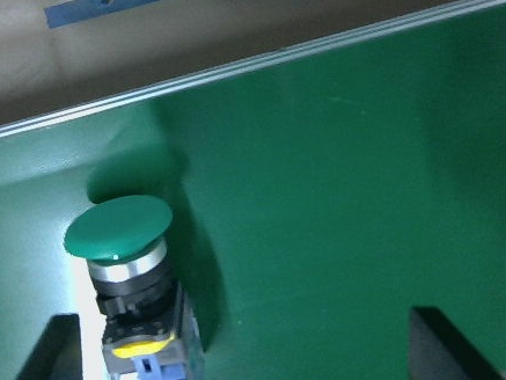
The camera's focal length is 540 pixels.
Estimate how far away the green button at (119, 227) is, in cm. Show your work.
True size ≈ 3.8 cm
Endpoints: (65, 246), (170, 211)
Size in pixels = √((170 − 65)² + (246 − 211)²) = 111 px
Distance from the camera = focal length × true size ÷ size in pixels = 540 × 3.8 ÷ 111 = 18.5 cm
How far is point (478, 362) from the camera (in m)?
0.114
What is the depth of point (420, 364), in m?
0.137
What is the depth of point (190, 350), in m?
0.194
